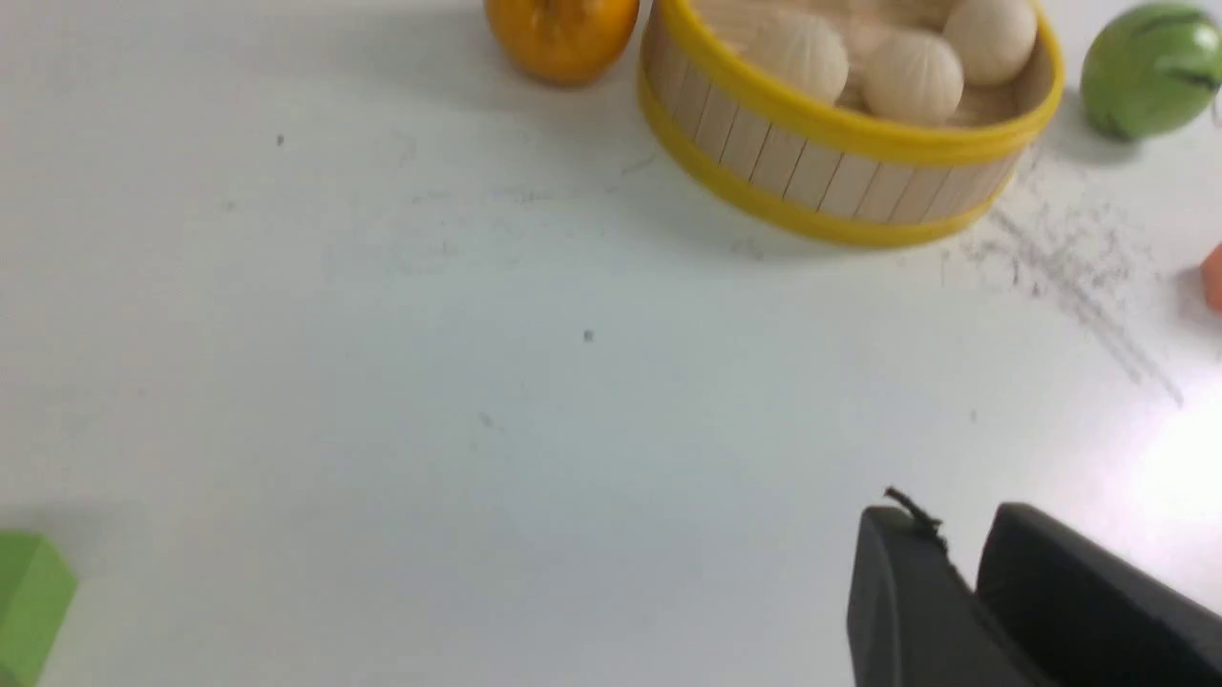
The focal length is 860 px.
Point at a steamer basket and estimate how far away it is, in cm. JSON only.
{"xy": [854, 177], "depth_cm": 40.7}
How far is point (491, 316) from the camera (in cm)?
37.5
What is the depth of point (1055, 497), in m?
0.370
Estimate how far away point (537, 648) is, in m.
0.292
